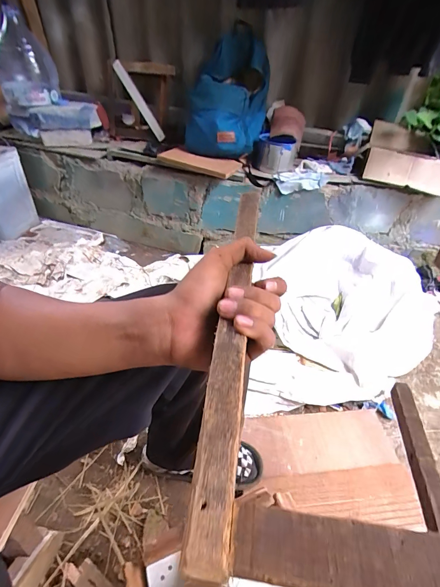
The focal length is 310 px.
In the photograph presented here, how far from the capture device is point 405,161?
3.901 feet

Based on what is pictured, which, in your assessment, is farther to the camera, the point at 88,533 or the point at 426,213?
the point at 426,213

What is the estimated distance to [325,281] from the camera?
1.14 metres

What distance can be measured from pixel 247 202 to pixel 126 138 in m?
1.22

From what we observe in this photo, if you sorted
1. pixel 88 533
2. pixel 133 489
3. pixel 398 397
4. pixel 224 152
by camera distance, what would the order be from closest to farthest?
pixel 398 397
pixel 88 533
pixel 133 489
pixel 224 152

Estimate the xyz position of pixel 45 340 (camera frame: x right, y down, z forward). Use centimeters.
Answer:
(-15.8, 4.3, 28.3)

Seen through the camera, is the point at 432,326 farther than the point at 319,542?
Yes

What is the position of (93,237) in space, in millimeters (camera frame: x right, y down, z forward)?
(-595, -263, 1462)

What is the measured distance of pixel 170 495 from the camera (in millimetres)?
705

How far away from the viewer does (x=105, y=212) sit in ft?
4.64

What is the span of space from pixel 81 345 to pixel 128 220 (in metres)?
1.22

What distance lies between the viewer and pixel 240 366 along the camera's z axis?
0.21 metres

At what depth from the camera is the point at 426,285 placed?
4.343ft

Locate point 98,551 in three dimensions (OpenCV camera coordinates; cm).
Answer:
(-24.0, 51.0, 61.5)

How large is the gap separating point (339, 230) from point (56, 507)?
1206 millimetres

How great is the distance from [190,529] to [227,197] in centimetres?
120.3

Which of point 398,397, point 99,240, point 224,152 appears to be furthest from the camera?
point 99,240

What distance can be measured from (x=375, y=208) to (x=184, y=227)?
784mm

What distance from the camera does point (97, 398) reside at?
363mm

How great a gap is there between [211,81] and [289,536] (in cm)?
136.0

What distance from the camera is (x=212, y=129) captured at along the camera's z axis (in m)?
1.19

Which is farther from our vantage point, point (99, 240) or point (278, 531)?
point (99, 240)

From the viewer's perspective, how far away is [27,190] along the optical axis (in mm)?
1491
